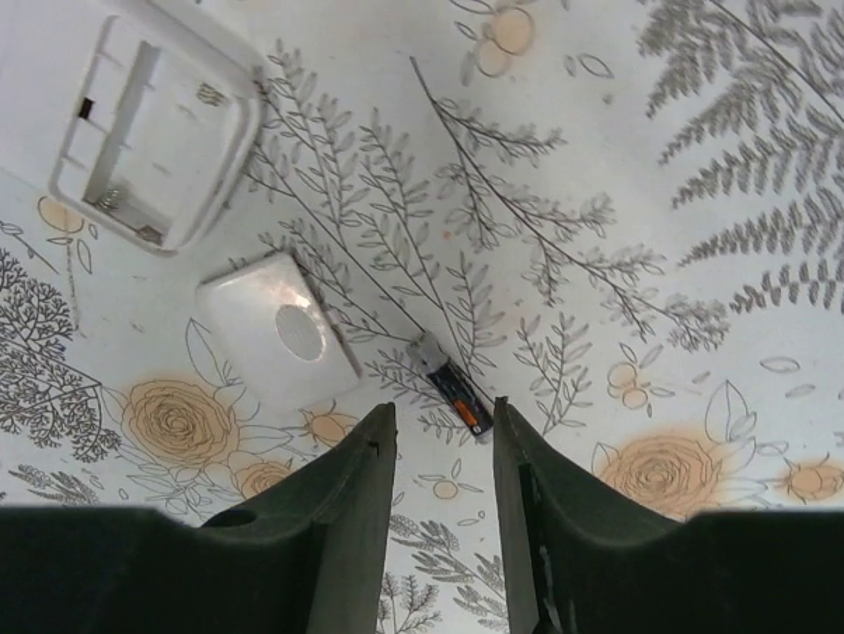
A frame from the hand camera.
**Give me the depth of the fern-printed table cover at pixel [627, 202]. Measure in cm.**
15.0

**is it lined up with the fern-printed table cover within 3 cm or not
Return a boolean.**
False

